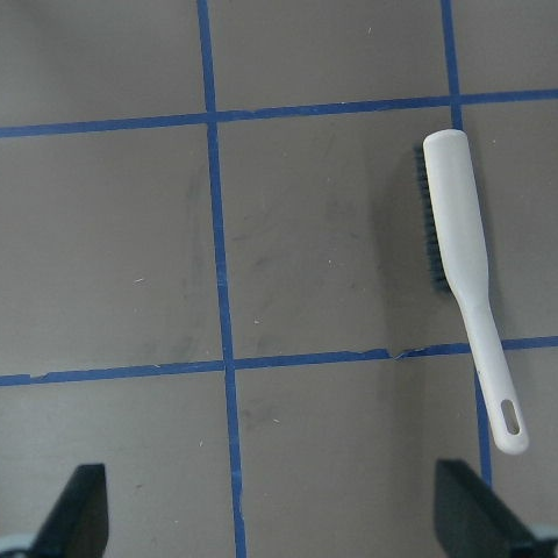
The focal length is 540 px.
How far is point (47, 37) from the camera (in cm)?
51.6
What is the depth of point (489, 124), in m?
0.515
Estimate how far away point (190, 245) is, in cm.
51.3
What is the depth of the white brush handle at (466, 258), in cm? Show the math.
Real span: about 26.9 cm
Edges: (440, 131), (506, 452)
Apparent span = sqrt((506 - 440)^2 + (452 - 131)^2) = 328 px
Depth = focal length * real span / apparent span = 540 * 26.9 / 328 = 44.3 cm
